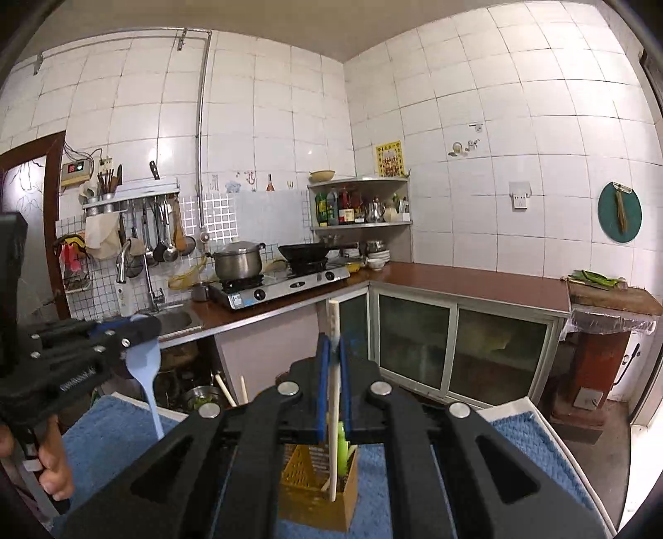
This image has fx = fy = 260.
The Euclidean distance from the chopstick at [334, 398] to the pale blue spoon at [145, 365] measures 151 mm.
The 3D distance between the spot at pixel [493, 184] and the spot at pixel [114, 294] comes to 2339 mm.
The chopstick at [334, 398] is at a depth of 107 mm.
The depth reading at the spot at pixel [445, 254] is 1680 mm.
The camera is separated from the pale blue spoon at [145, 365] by 149 mm.
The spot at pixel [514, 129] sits 1082 mm from the camera.
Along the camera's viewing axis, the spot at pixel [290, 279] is 1236 mm out.
